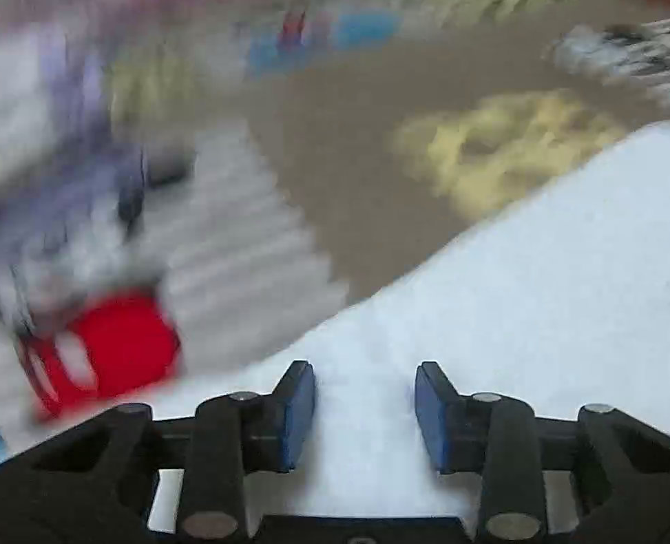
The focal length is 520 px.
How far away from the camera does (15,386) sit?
0.216 m

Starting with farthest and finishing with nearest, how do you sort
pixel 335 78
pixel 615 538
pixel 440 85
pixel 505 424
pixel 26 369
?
pixel 335 78 → pixel 440 85 → pixel 26 369 → pixel 505 424 → pixel 615 538

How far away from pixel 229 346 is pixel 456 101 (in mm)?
302

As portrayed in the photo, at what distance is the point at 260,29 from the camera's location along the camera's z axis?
2.771 ft

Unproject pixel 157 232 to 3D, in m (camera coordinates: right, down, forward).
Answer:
(-0.111, -0.024, 0.307)

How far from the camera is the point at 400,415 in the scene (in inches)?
5.85

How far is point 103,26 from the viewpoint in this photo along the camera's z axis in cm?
101.8

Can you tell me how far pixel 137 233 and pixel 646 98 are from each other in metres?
0.429

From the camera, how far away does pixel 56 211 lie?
0.320 m

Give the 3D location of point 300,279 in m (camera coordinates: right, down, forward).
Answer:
(-0.017, 0.004, 0.250)

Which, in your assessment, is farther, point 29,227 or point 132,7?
point 132,7

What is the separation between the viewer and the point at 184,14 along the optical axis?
1.065 metres

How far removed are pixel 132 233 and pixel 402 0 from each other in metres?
0.801

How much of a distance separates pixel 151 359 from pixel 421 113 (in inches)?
11.38

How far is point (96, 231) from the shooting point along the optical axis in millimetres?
321

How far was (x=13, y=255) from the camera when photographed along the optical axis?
0.305 metres

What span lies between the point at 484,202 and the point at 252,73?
1.362 feet

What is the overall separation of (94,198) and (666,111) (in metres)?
0.456

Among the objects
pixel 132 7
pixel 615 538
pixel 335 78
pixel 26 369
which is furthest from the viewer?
pixel 132 7

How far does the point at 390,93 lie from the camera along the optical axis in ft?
1.471

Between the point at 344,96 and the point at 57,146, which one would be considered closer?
the point at 57,146

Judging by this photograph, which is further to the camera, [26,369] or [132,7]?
[132,7]

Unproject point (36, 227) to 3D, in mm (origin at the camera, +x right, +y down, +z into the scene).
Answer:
(-210, -29, 314)
